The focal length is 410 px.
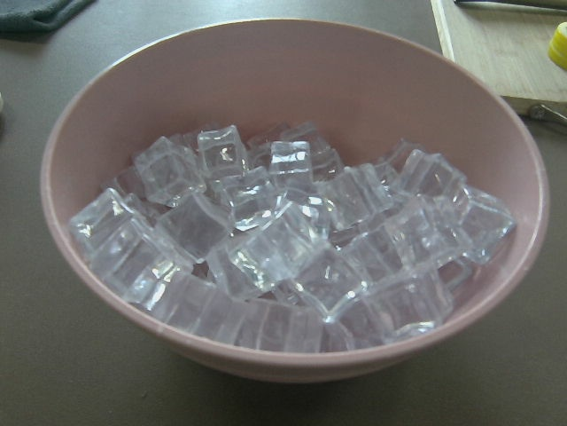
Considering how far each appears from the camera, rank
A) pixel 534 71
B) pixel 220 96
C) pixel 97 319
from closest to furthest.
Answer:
pixel 97 319, pixel 220 96, pixel 534 71

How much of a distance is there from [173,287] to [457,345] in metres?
0.159

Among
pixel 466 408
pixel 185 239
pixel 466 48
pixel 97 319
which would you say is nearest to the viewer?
pixel 185 239

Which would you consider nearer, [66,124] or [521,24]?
[66,124]

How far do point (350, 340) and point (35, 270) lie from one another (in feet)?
0.638

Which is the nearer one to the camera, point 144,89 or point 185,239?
point 185,239

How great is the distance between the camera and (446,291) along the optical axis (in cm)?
15.2

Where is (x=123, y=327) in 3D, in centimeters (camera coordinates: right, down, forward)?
(-8.6, 6.0, 22.1)

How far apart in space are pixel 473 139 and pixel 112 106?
0.177m

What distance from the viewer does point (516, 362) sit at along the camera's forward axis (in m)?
0.215

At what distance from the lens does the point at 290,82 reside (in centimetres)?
24.9

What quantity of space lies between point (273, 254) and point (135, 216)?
5.2cm

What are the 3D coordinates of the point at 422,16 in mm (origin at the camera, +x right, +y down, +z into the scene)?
(156, -224, 464)

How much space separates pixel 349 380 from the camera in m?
0.206

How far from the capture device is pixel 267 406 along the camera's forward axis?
7.75 inches

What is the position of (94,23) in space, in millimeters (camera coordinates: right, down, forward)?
(-200, -203, 434)

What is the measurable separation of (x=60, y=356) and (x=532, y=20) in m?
0.513

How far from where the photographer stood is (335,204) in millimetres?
184

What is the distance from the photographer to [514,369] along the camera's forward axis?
8.38 inches

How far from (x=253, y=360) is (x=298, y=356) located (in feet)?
0.040

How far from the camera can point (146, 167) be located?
189mm

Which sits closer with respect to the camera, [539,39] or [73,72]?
[73,72]

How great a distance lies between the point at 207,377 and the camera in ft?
0.675
